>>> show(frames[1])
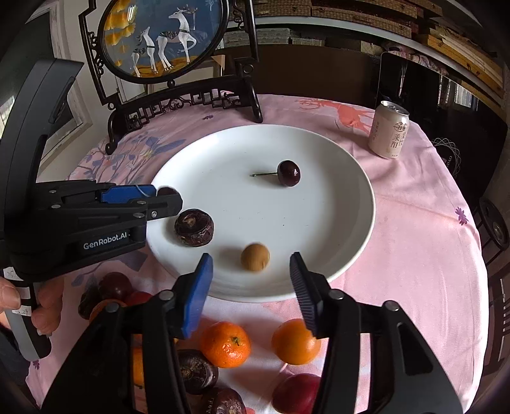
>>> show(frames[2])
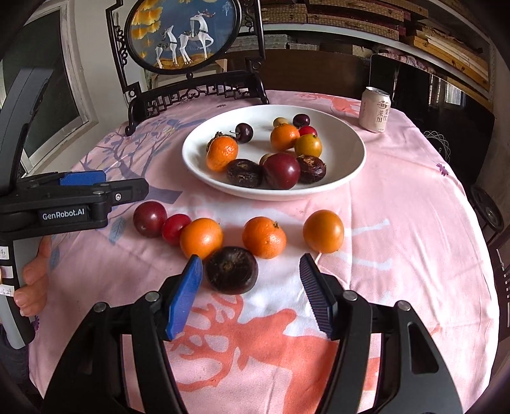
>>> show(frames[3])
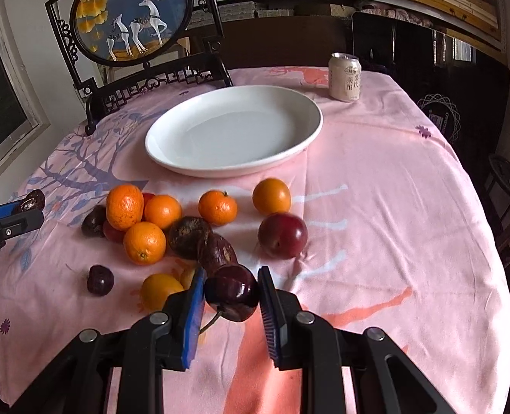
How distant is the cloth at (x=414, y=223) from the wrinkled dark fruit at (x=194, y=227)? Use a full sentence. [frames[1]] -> The cloth at (x=414, y=223) lies at a distance from the wrinkled dark fruit at (x=194, y=227) of about 255 mm.
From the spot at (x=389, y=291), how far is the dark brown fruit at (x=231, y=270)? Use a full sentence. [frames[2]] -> The distance separating the spot at (x=389, y=291) and the dark brown fruit at (x=231, y=270) is roughly 139 mm.
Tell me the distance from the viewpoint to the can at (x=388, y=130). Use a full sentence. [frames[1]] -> The can at (x=388, y=130) appears at a camera distance of 237 mm.
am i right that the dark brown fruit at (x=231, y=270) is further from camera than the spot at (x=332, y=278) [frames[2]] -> yep
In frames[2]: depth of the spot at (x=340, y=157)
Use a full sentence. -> The z-distance from the camera to the spot at (x=340, y=157) is 250 mm.
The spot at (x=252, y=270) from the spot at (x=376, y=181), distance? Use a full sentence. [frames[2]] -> The estimated distance from the spot at (x=376, y=181) to the spot at (x=252, y=270) is 202 mm.
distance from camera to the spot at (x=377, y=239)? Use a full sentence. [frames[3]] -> From where the picture was taken, the spot at (x=377, y=239) is about 199 mm away.
